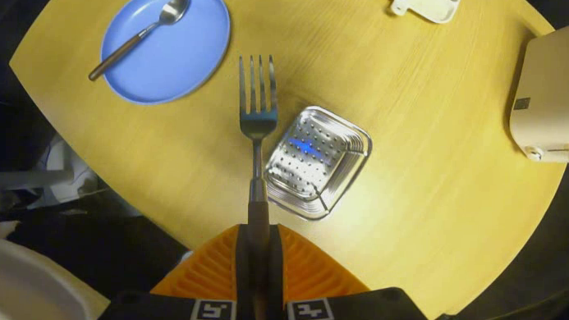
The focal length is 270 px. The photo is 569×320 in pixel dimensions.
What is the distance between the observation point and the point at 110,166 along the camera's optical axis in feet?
1.106

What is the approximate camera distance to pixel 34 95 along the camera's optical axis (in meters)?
0.338

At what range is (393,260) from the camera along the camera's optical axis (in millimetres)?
325

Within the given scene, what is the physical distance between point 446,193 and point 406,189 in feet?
0.216

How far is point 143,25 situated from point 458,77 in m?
0.478

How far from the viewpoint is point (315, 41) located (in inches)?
12.57

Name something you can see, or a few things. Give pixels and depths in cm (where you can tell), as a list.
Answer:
- wire cutlery holder [317, 161]
- fork [257, 105]
- plate [177, 64]: 32.2 cm

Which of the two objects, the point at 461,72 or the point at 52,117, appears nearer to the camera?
the point at 461,72

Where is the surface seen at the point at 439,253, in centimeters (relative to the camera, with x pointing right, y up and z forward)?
(22.6, -16.5, 32.3)

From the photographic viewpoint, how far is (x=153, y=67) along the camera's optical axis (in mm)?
323

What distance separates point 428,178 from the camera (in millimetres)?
320

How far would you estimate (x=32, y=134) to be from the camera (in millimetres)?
972

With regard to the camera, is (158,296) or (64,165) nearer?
(158,296)

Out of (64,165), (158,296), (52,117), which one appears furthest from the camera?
(64,165)

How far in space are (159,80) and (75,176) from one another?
1206mm

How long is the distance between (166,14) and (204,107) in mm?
174

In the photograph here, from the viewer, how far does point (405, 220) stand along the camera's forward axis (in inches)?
12.72

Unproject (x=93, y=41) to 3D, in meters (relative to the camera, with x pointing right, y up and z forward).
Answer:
(-0.325, 0.221, 0.329)
